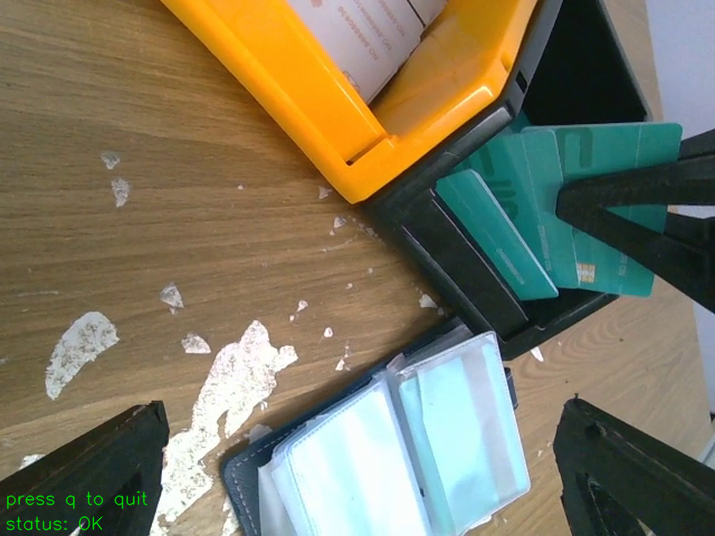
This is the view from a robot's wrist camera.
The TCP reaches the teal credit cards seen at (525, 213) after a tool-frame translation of 7.6 cm to the right, 1.1 cm up and 11.9 cm forward.
